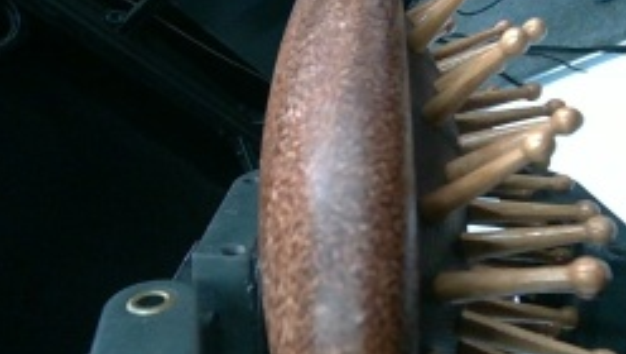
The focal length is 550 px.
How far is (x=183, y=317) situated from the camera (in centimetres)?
7.0

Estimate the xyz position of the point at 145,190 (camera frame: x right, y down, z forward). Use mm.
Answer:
(-467, 39, 1581)

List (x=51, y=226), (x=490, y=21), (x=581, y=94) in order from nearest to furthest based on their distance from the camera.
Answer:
(x=581, y=94)
(x=51, y=226)
(x=490, y=21)

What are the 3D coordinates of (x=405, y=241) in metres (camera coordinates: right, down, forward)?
(0.010, 0.007, 0.059)

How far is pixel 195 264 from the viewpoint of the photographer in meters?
0.077

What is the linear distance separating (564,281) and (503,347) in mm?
15

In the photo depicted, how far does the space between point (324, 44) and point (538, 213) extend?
0.136 feet

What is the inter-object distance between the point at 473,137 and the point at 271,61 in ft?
5.583

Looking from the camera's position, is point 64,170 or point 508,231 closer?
point 508,231

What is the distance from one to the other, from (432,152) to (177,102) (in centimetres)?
158.1

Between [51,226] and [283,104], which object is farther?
[51,226]

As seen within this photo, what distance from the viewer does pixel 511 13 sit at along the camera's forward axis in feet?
4.872

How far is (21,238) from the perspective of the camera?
4.322ft

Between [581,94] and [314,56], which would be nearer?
[314,56]

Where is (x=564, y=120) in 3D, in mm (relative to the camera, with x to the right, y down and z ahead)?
(35, -8, 74)

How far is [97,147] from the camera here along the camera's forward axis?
1.504m

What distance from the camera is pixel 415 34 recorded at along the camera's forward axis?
83mm

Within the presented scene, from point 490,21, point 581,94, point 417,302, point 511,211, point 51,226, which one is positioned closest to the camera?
point 417,302

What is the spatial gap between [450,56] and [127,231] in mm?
1532

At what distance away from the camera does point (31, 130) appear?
1.387 meters

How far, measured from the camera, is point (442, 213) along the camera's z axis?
7.2cm

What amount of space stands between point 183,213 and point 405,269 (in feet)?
5.406

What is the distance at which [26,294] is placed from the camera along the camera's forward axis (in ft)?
4.264
